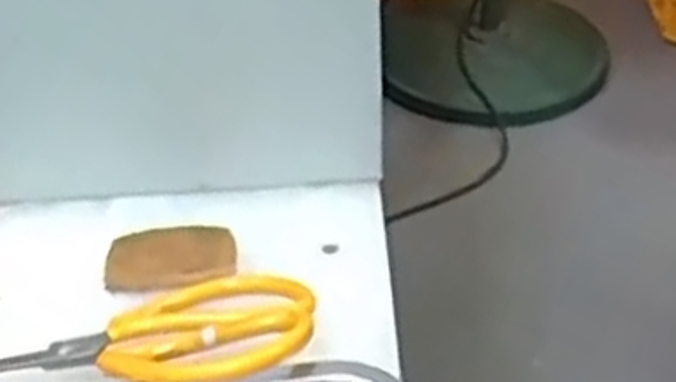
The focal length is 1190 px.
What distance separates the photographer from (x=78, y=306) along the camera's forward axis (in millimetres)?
641

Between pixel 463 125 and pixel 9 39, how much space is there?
5.451ft

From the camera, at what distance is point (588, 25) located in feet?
8.44

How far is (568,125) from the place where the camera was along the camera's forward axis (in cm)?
218.7

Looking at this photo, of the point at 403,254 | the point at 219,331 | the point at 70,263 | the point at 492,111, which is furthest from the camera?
the point at 492,111

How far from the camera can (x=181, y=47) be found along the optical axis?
2.243 feet

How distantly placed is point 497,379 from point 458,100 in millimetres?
778

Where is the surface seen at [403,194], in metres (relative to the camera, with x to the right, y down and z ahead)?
(0.132, 0.007, 2.400)

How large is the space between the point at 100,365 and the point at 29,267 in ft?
0.38

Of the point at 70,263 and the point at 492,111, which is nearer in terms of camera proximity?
the point at 70,263

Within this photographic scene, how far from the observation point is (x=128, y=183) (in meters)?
0.71

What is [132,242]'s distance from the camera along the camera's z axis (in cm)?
66.3

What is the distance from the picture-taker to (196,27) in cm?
67.8

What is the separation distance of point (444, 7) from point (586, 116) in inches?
16.27

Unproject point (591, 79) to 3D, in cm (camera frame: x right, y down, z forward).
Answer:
(52.1, -23.0, 243.2)

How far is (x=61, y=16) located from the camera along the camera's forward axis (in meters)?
0.67

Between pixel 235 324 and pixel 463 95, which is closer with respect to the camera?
pixel 235 324

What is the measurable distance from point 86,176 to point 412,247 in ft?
3.43

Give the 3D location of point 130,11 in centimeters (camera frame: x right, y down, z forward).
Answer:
(-11.5, -9.9, 67.3)

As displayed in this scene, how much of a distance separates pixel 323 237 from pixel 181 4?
15.1cm

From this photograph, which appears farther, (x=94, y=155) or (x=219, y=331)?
(x=94, y=155)

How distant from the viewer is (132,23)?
677mm

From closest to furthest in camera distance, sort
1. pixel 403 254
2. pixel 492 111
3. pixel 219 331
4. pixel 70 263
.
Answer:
pixel 219 331
pixel 70 263
pixel 403 254
pixel 492 111
